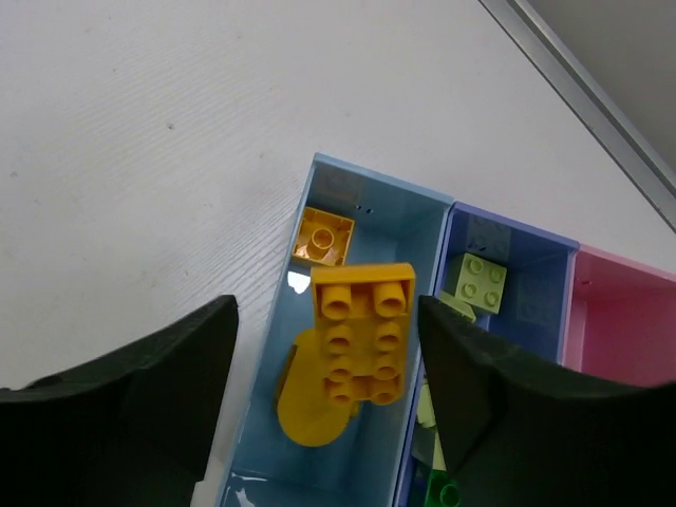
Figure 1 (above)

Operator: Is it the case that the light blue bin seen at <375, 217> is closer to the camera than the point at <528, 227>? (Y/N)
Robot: N
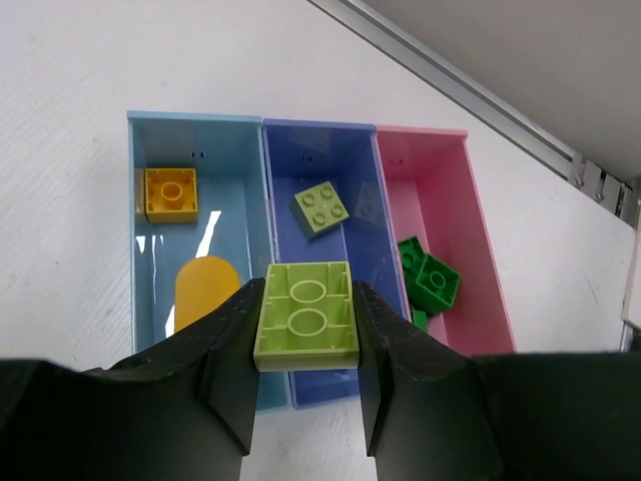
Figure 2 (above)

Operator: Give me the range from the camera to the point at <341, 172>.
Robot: 30.8 cm
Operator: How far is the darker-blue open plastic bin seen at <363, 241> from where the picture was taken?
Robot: 28.0 cm
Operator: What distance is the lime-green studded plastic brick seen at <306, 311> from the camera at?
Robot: 12.7 cm
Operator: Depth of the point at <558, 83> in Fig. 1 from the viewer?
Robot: 35.4 cm
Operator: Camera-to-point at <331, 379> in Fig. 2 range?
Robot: 27.7 cm
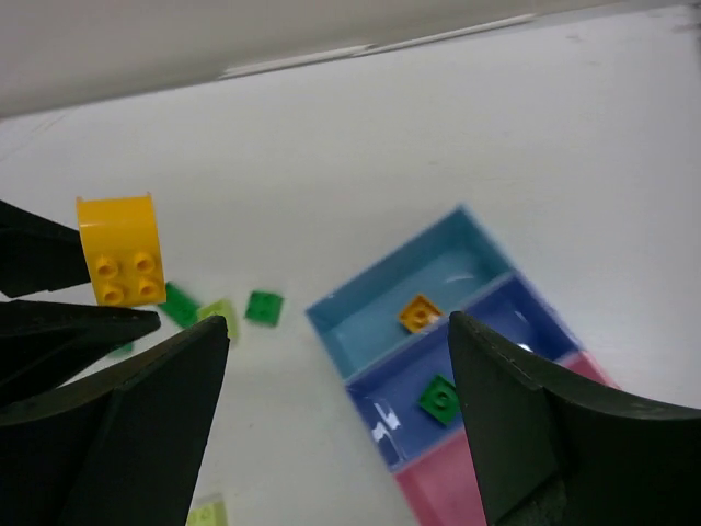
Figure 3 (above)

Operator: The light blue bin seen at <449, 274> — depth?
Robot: 42.1 cm
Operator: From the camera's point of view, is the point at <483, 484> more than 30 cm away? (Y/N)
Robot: N
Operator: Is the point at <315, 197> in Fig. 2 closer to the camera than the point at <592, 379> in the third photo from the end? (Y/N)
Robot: N
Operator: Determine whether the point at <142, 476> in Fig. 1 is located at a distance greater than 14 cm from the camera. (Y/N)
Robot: N
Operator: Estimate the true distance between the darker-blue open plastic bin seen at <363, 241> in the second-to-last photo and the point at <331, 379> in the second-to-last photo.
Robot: 10.1 cm
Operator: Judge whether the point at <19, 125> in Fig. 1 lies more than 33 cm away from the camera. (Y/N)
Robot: N
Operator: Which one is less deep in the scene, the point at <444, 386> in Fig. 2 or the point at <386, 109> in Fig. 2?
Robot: The point at <444, 386> in Fig. 2
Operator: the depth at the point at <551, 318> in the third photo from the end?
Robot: 22.1 cm
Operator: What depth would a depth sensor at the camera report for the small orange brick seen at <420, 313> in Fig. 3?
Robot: 40.1 cm
